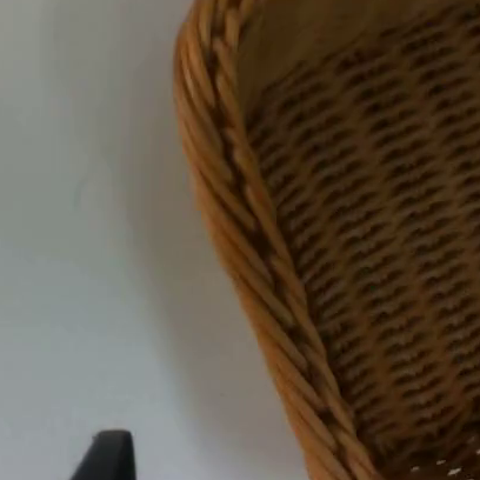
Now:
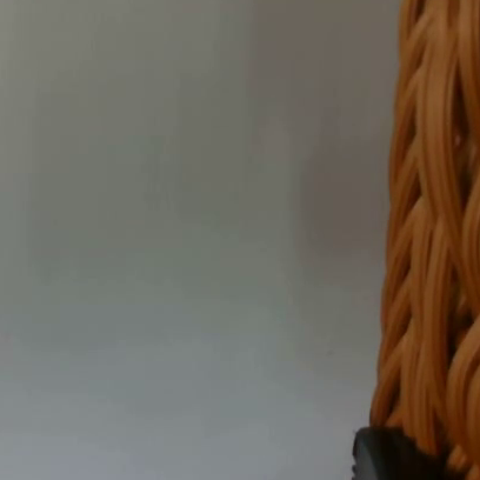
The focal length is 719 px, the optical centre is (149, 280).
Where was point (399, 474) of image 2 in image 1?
on the gripper
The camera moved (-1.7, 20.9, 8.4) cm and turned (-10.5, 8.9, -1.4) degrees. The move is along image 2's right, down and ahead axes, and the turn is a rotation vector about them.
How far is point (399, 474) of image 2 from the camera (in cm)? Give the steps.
Match in image 1: it moves with the camera, so can't triangulate
Estimated depth ≈ 12.4 cm
